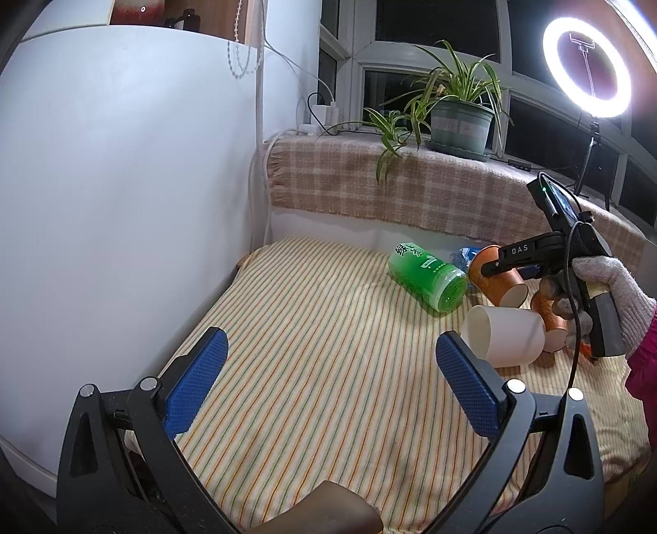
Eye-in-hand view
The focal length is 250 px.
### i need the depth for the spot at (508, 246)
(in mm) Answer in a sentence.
That's 239 mm.

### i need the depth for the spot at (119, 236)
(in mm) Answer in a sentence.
That's 216 mm.

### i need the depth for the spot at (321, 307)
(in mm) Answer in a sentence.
That's 344 mm.

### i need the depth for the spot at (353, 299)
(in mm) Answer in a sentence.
That's 361 mm.

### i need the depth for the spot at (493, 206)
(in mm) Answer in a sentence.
That's 370 mm.

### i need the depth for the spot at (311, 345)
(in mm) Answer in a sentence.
That's 286 mm.

